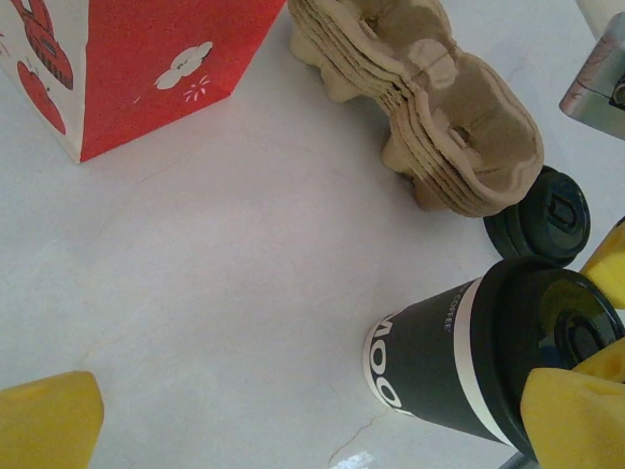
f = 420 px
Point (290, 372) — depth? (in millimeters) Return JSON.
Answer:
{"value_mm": 244}
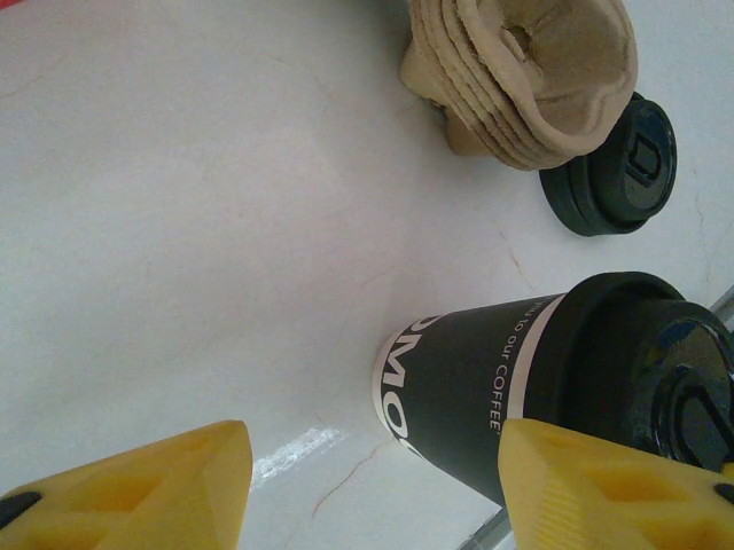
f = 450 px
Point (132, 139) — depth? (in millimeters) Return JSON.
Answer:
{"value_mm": 167}
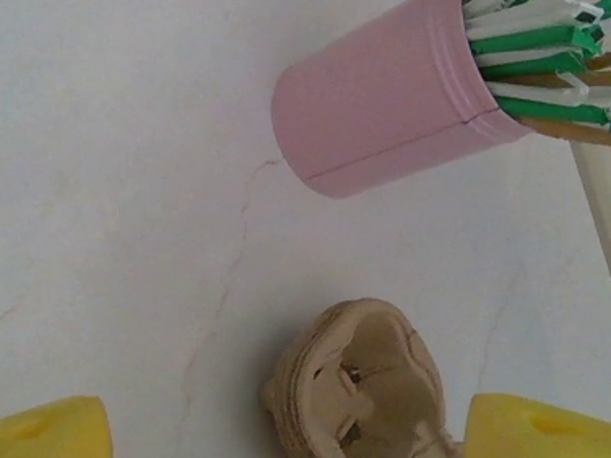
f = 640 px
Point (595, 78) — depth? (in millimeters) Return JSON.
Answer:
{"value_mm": 294}
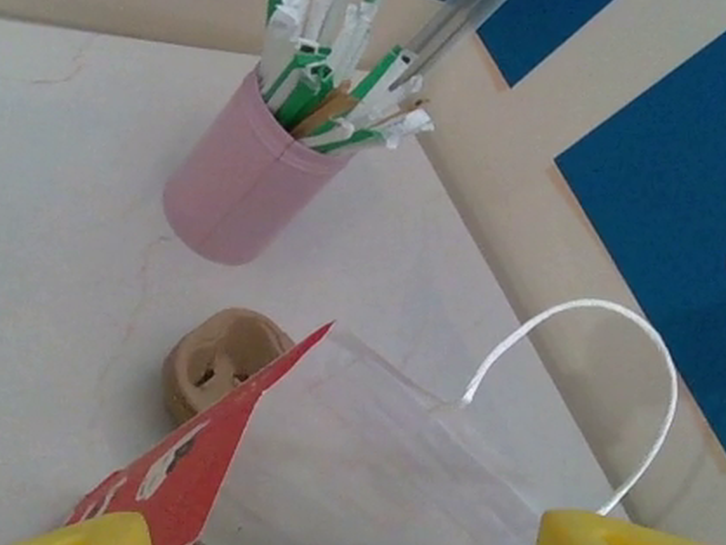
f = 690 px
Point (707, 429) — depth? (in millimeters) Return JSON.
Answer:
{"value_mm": 770}
